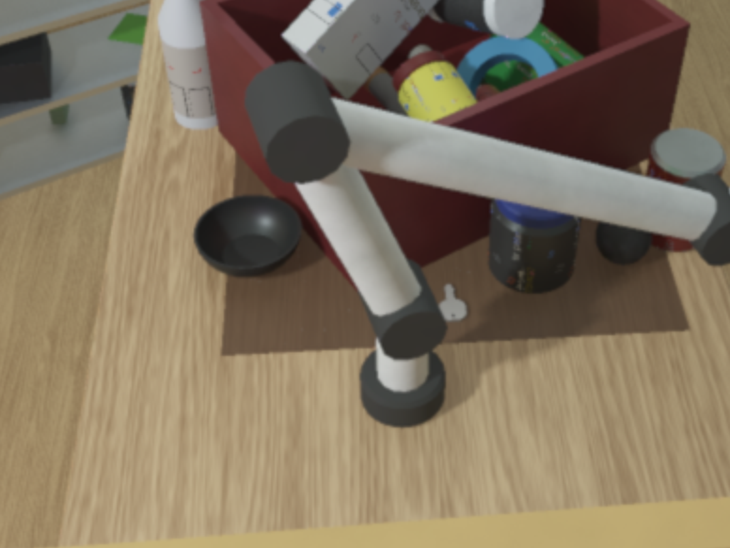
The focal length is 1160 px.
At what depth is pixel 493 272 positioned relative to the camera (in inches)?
44.56

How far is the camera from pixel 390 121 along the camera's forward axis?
2.658 ft

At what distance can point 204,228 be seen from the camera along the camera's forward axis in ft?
3.825

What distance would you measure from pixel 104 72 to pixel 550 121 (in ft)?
4.696

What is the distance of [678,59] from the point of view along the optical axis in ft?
3.850

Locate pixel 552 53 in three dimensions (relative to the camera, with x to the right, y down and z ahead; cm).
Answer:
(20.2, -23.9, 123.4)

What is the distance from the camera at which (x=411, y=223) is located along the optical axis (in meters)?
1.101

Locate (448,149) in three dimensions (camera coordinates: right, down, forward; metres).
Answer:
(0.060, -0.090, 0.832)

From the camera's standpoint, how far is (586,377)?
1053 millimetres

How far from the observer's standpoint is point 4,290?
220.2 centimetres

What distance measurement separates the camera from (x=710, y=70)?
103.20 inches

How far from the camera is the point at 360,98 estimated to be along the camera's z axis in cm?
134.1

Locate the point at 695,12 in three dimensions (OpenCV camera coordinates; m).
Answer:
(0.818, -0.650, 2.789)
